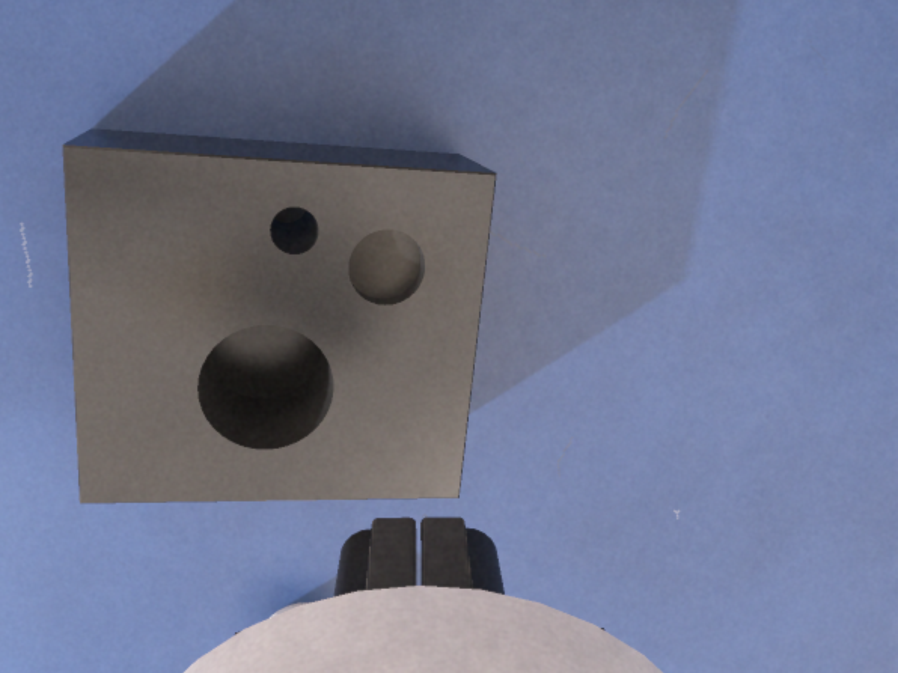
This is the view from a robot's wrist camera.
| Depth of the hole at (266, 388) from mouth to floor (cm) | 3.3 centimeters |
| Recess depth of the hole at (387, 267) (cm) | 0.6 centimeters |
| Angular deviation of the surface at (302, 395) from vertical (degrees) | 1 degree |
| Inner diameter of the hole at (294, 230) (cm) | 1.1 centimeters |
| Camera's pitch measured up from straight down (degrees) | 23 degrees |
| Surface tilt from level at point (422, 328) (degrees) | 0 degrees |
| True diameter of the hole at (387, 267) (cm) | 1.8 centimeters |
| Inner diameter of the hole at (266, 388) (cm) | 3.3 centimeters |
